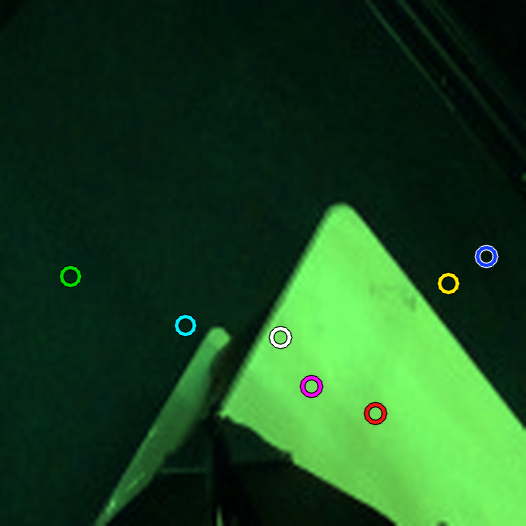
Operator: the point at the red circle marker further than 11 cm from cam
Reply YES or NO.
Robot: YES
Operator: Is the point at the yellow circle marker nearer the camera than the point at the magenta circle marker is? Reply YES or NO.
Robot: NO
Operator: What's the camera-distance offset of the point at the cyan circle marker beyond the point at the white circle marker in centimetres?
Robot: Close to 10.4 cm.
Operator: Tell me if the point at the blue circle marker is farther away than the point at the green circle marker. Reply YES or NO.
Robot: YES
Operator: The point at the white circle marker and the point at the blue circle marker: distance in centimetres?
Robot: About 24.9 cm, straight-line.
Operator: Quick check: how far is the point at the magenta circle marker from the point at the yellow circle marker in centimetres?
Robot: They're about 21.2 cm apart.
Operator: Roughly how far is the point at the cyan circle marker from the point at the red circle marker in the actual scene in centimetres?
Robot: That's roughly 11.7 cm.
